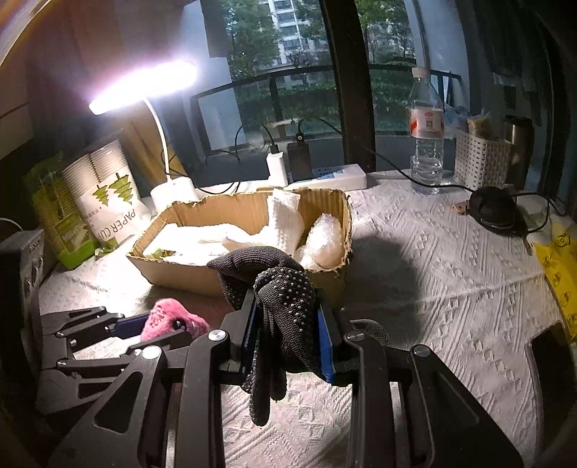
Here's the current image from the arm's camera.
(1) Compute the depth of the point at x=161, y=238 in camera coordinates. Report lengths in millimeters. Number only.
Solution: 272
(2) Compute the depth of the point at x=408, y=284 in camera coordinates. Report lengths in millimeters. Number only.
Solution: 204
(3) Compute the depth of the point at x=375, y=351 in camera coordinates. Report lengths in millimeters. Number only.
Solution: 66
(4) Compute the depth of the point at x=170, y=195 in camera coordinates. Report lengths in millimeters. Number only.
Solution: 391
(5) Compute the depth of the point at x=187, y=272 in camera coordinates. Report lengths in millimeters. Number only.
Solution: 204
